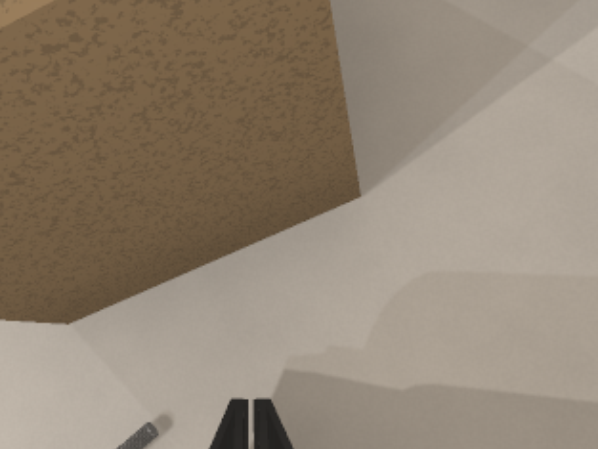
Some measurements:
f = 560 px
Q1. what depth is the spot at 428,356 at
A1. 0.122 meters

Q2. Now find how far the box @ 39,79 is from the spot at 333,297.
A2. 0.090 meters

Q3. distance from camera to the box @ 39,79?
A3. 0.049 meters

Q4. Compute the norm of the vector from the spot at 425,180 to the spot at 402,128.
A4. 0.013 meters

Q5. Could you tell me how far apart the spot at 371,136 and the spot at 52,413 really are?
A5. 0.101 meters

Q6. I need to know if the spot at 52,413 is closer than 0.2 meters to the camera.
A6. yes

